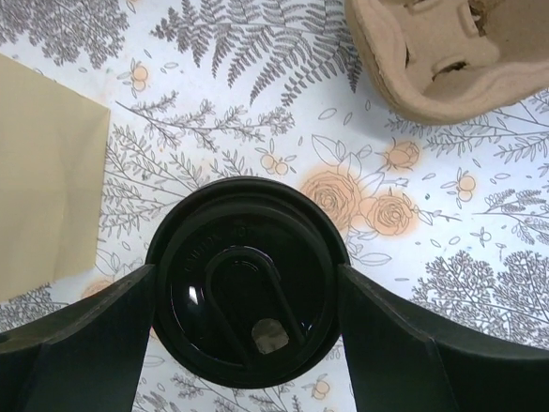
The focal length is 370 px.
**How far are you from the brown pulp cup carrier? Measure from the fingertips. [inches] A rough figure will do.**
7 inches

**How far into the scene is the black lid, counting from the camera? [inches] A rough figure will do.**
6 inches

